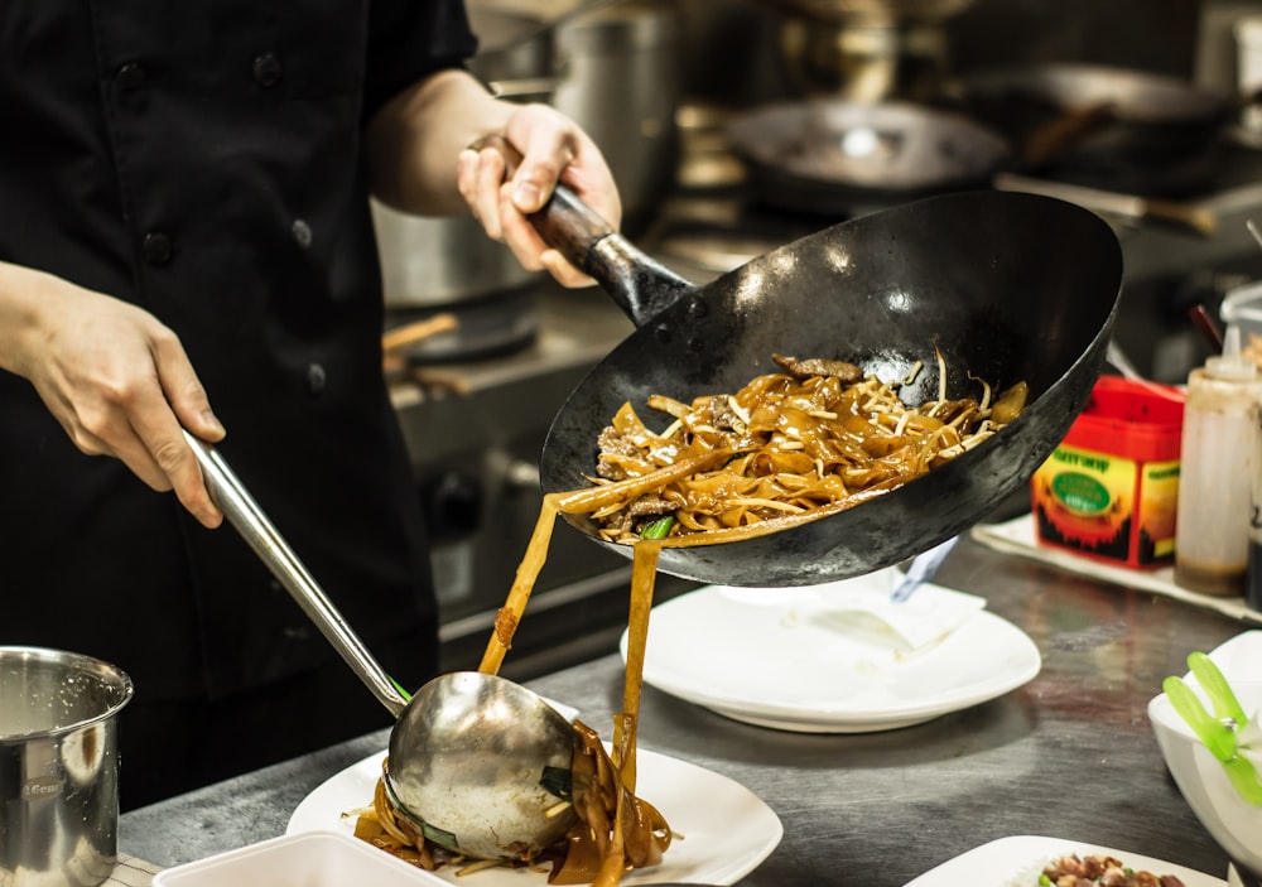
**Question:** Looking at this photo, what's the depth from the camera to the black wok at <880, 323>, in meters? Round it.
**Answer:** 1.53 meters

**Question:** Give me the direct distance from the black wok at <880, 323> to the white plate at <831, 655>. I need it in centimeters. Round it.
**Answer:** 22 centimeters

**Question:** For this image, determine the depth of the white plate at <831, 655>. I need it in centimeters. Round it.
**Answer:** 161 centimeters

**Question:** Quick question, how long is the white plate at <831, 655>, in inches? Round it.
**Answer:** 10 inches

